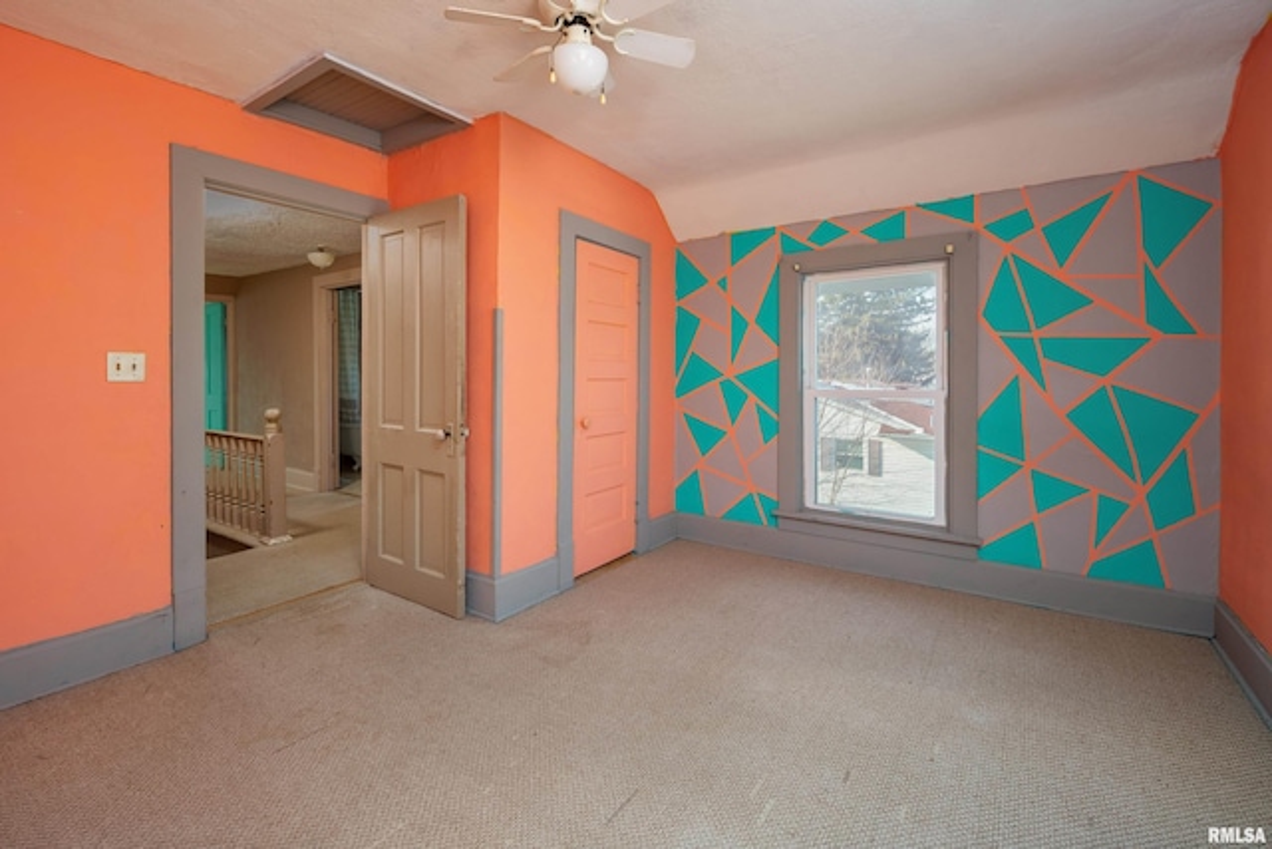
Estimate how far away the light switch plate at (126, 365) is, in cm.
241.8
